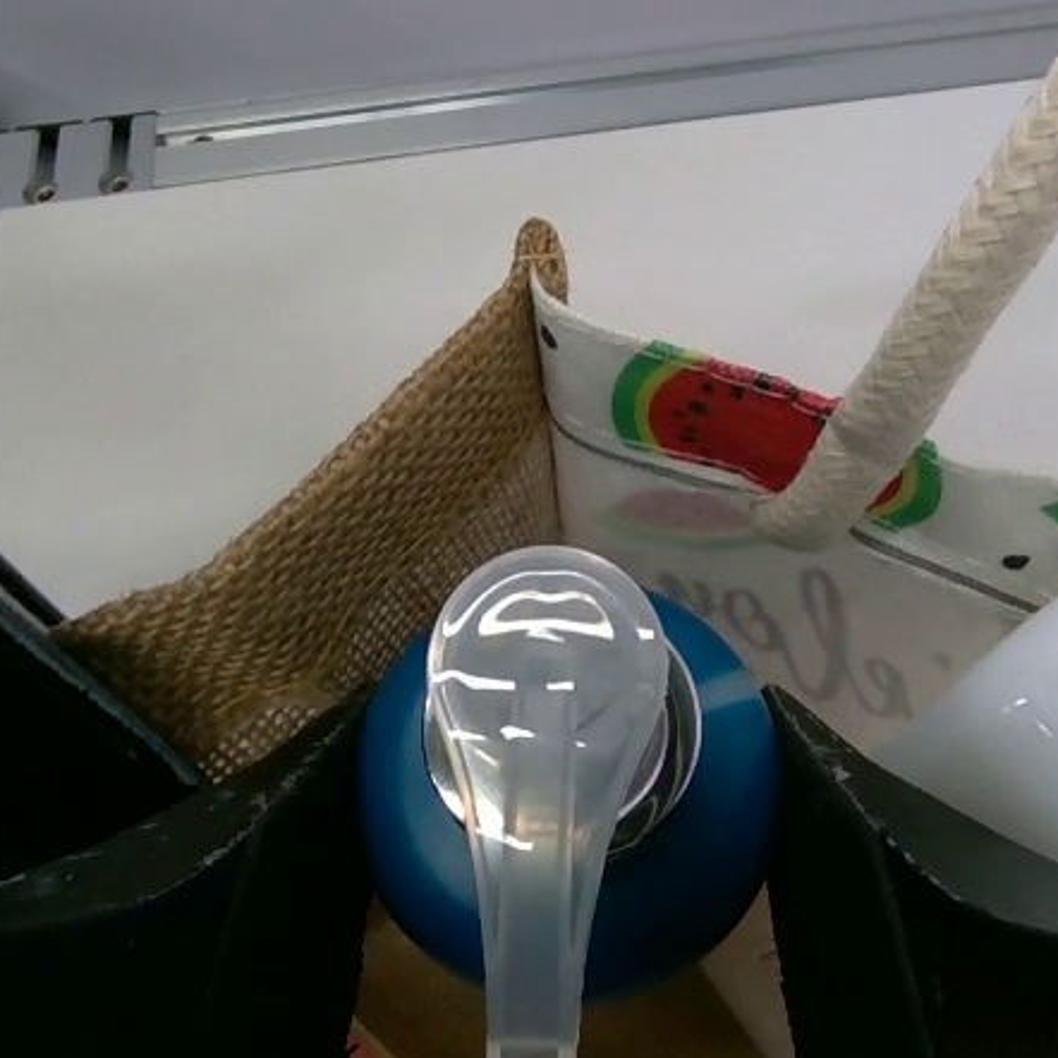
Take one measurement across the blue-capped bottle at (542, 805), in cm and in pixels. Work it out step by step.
Physical size ≈ 5.2 cm
Endpoints: (404, 933), (722, 641)
Size in the image = √((722 - 404)² + (933 - 641)²) = 432 px
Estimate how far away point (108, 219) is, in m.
0.34
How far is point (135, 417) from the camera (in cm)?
30.3
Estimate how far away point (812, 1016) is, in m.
0.11
